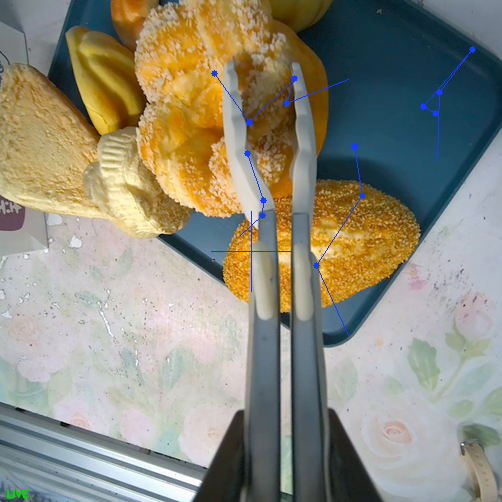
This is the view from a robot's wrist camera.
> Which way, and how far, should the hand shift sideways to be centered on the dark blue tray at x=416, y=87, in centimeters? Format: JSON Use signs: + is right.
{"right_cm": 11.6}
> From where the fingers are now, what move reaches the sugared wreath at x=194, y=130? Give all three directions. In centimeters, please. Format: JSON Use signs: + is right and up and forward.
{"right_cm": -4.6, "up_cm": 7.8, "forward_cm": 11.0}
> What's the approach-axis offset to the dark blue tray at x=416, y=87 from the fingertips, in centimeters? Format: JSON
{"answer_cm": 21.0}
